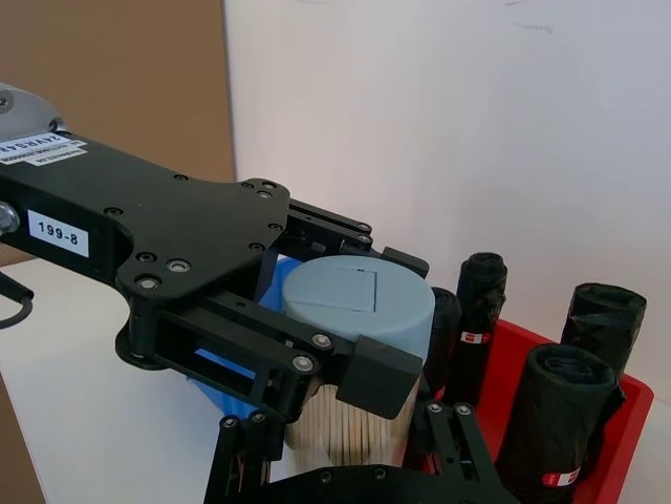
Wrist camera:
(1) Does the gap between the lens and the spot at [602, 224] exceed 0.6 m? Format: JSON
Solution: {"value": false}
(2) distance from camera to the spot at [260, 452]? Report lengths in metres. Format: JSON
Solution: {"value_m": 0.126}
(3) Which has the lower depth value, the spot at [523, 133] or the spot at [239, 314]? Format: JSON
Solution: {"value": "spot at [239, 314]"}
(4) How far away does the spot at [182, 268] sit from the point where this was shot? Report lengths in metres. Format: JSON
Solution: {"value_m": 0.106}
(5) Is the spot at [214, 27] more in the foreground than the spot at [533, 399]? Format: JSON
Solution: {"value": false}
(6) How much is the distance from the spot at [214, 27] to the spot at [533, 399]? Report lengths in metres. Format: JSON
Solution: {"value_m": 0.795}
